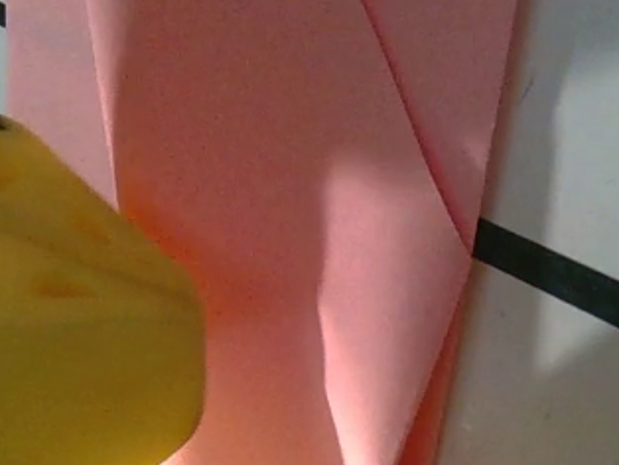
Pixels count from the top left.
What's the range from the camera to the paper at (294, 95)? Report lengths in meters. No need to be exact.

~0.09 m.

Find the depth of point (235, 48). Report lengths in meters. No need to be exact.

~0.09 m.

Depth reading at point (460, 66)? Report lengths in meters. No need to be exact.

~0.08 m.

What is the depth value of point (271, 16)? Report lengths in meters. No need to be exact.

~0.09 m.

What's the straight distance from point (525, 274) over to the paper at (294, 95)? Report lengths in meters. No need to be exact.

~0.03 m.

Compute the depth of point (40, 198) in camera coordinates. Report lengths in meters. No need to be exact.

~0.08 m.

